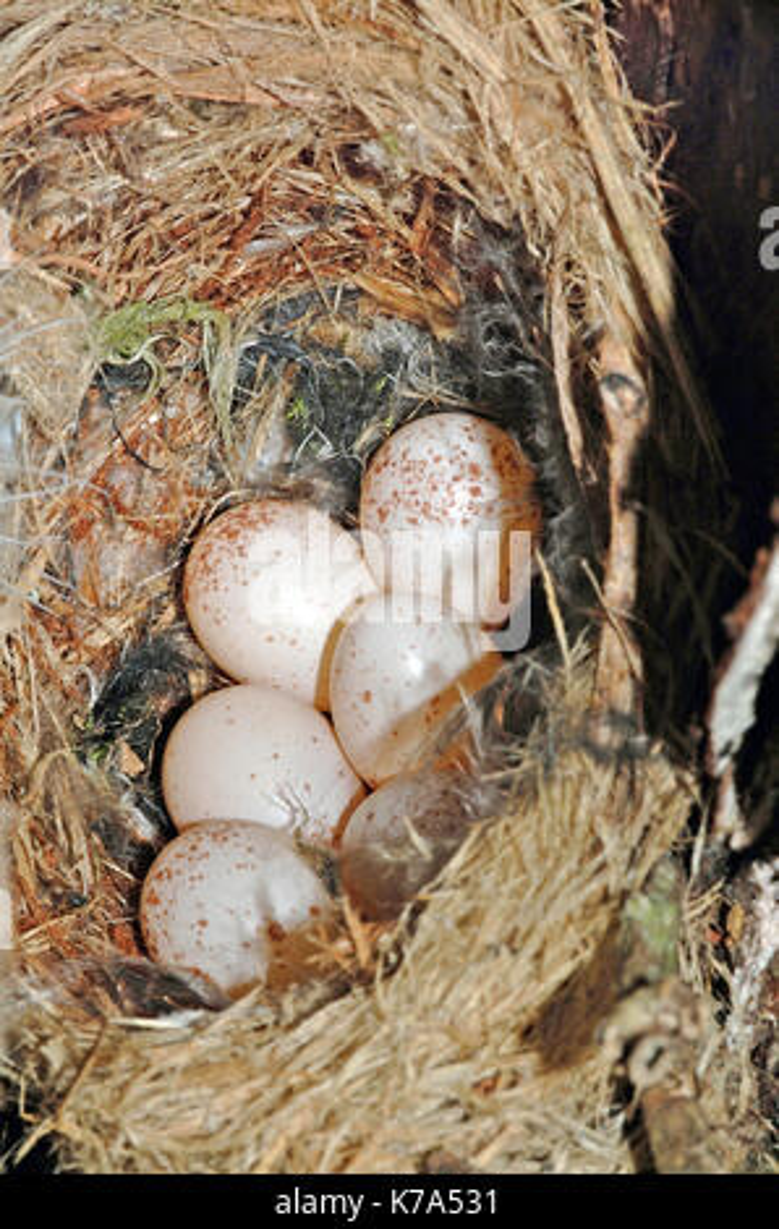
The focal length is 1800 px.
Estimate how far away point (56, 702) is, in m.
0.129
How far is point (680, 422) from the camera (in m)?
0.110
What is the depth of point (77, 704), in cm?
13.2
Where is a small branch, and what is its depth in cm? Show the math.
Pixel: (623, 532)
Endpoints: (620, 343), (620, 712)
Span in pixels = 712 − 343 = 369 px
Real span ≈ 2.2 cm
Depth = focal length × real span / span in pixels = 1800 × 2.2 / 369 = 10.7 cm
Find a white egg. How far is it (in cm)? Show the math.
Pixel: (273, 594)
Endpoints: (267, 500), (281, 689)
Span in pixels = √((281 − 267)² + (689 − 500)²) = 190 px
Real span ≈ 1.3 cm
Depth = focal length × real span / span in pixels = 1800 × 1.3 / 190 = 12.3 cm
